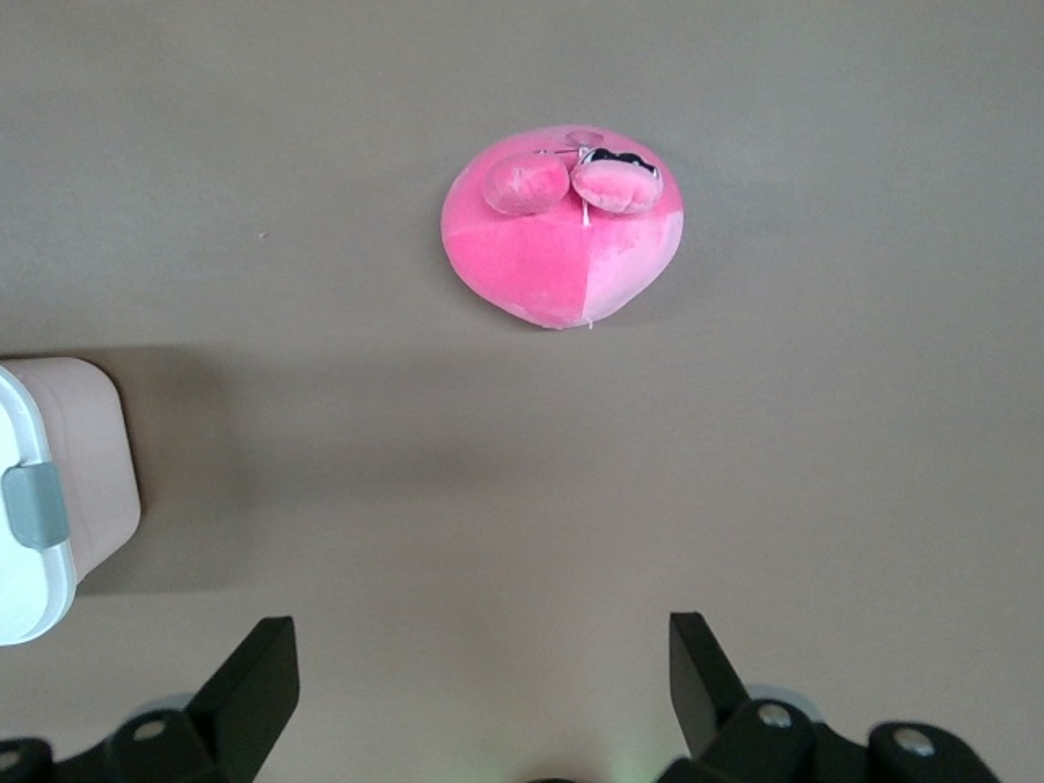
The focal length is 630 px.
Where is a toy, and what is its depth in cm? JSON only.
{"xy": [563, 216], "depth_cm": 41.9}
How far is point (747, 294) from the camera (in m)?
0.572
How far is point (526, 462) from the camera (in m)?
0.615
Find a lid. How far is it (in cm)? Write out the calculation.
Position in the image: (38, 575)
Edges: (38, 410), (38, 635)
Apparent size = 635 - 410 = 225 px
True size ≈ 18.2 cm
Distance from the camera = focal length × true size / apparent size = 630 × 18.2 / 225 = 51.0 cm
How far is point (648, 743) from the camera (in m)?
0.677
